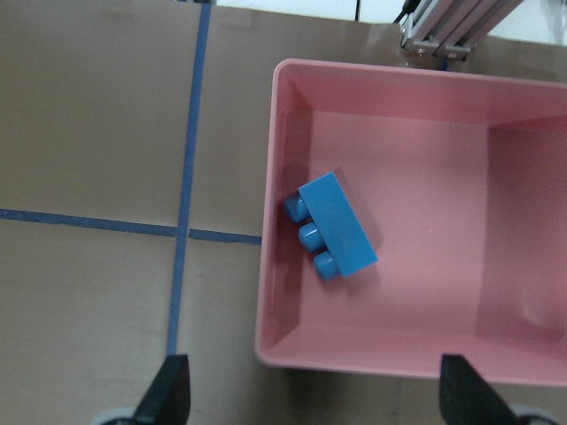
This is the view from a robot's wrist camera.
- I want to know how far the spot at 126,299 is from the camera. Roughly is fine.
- 42 centimeters
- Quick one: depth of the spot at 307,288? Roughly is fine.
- 41 centimeters
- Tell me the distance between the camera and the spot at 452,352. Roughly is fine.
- 37 centimeters
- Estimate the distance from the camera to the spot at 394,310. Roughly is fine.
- 42 centimeters
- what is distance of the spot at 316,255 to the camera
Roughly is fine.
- 41 centimeters
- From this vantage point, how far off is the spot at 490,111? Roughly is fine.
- 38 centimeters
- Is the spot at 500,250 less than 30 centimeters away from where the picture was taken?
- no
